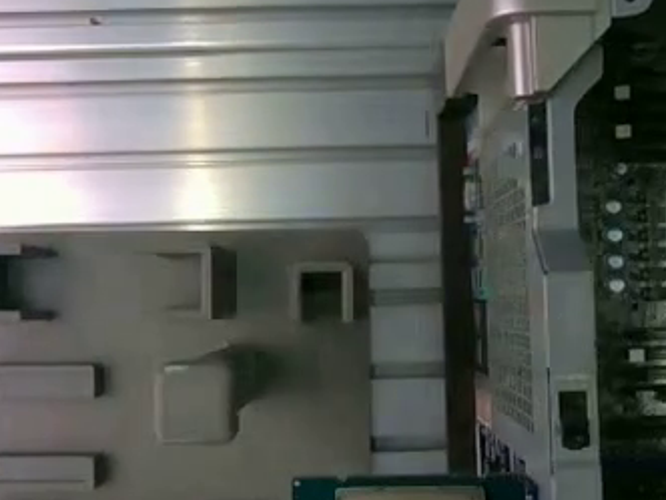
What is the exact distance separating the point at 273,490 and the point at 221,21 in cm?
25.8

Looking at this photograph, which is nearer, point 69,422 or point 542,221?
point 542,221

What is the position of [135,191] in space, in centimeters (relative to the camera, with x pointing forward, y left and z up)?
(43.9, 10.8, 3.2)

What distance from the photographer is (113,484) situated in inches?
16.71

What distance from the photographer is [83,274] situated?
16.99 inches

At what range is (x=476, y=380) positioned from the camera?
405 millimetres

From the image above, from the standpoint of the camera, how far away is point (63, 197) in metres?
0.439

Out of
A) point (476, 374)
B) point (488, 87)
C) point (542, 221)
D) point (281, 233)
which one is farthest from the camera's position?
point (281, 233)

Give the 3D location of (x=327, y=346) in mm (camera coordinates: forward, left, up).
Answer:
(427, 2, -52)

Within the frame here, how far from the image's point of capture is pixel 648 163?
0.416 metres

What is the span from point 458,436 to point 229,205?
174mm

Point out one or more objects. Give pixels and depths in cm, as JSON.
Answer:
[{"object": "grey tray", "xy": [167, 416], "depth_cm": 28.8}]

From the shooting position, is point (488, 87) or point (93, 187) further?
point (93, 187)

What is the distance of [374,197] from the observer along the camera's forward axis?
0.436m

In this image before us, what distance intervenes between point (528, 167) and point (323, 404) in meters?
0.195

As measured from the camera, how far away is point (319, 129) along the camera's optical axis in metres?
0.439

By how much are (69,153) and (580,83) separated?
28.2 centimetres

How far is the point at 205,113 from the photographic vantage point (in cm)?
44.1
